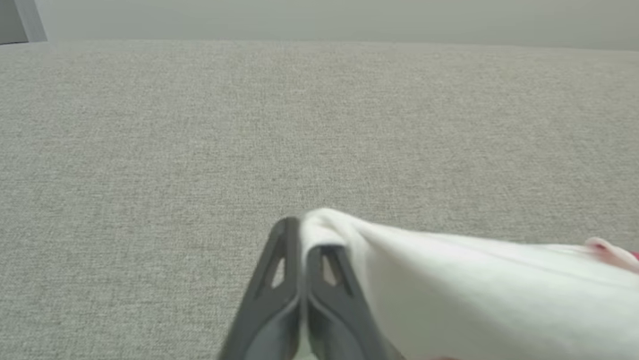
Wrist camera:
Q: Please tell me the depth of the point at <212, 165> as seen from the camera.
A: 25 centimeters
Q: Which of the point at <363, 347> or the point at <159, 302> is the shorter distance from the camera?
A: the point at <363, 347>
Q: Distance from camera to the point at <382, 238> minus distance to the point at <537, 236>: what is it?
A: -13 centimeters
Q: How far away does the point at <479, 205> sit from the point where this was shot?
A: 24 centimeters
